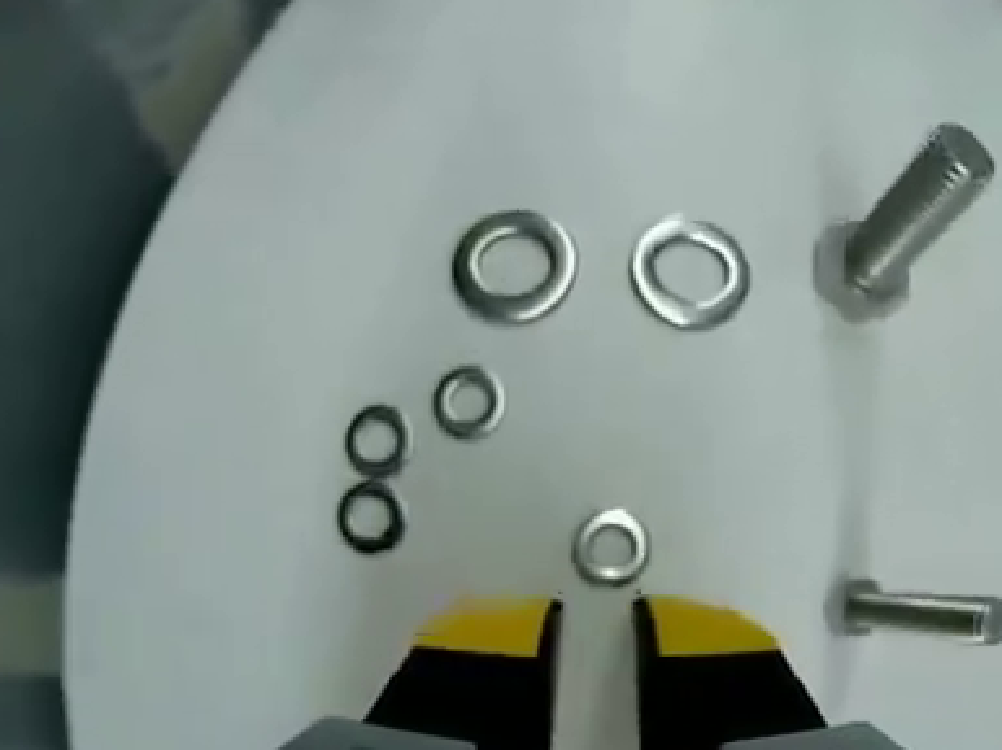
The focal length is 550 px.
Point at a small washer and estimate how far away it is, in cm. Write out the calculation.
Position in the image: (613, 520)
Edges: (572, 547), (647, 547)
Span in the image = 647 - 572 = 75 px
Physical span: about 1.9 cm
Distance from the camera = focal length * physical span / span in the image = 550 * 1.9 / 75 = 13.9 cm
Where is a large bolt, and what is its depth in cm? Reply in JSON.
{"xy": [860, 260], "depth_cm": 14.2}
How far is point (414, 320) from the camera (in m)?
0.152
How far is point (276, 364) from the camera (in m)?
0.147
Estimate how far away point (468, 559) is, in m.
0.130
